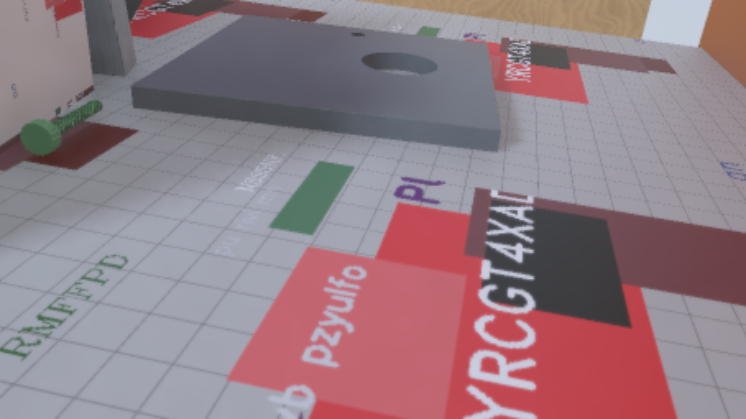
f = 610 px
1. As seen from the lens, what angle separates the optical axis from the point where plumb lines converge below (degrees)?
60
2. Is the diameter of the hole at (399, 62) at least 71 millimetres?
no
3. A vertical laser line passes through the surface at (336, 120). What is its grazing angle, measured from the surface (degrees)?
0
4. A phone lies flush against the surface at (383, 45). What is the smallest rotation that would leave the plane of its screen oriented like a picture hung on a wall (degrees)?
89
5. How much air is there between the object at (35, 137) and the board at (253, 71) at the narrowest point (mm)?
19
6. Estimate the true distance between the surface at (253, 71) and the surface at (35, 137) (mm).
119
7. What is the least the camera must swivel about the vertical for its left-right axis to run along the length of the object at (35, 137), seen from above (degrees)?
81
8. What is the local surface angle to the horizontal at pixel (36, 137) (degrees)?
90
